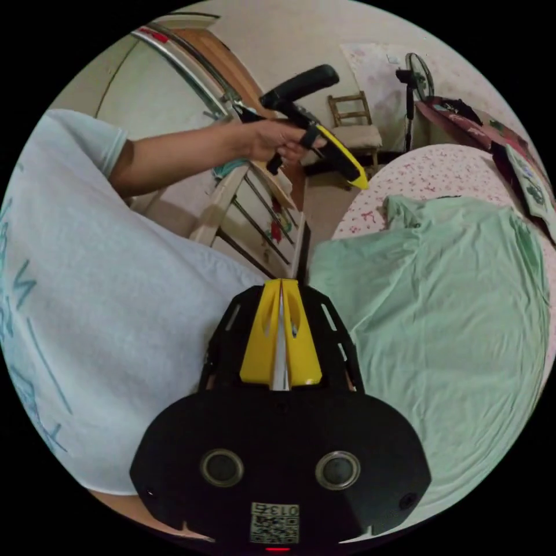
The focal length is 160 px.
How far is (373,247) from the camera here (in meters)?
0.26
